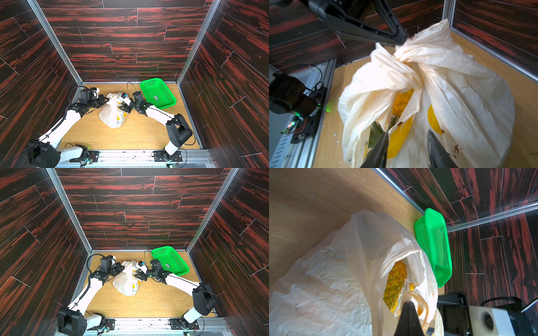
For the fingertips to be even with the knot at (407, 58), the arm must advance 0.038 metres.
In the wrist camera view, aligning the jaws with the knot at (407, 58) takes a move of 0.001 metres right and 0.065 metres up.
